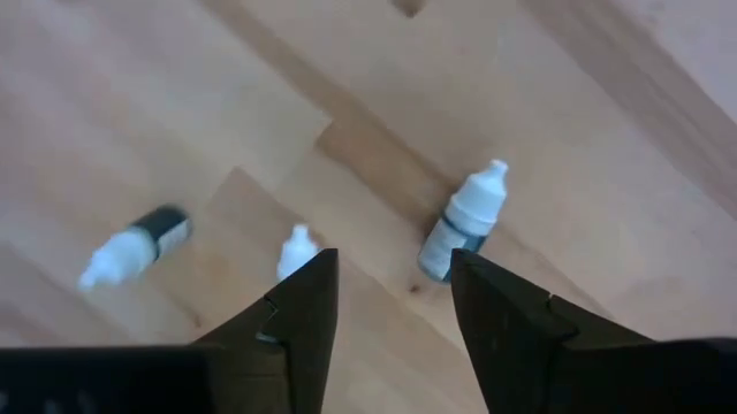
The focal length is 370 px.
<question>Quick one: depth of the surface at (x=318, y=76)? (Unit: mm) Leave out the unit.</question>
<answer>137</answer>
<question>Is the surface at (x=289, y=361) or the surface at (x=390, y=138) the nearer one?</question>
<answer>surface at (x=289, y=361)</answer>
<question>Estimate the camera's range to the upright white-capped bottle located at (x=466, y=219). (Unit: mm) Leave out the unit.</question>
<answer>133</answer>
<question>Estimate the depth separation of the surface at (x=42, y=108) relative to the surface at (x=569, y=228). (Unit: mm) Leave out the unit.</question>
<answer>25</answer>
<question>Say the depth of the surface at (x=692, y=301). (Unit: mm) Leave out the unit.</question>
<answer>143</answer>
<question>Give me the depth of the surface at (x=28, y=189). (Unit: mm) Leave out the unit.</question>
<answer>188</answer>
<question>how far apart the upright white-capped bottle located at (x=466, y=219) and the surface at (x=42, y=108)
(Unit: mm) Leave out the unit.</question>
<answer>191</answer>
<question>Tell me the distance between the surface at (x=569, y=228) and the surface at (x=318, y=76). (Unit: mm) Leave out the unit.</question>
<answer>110</answer>
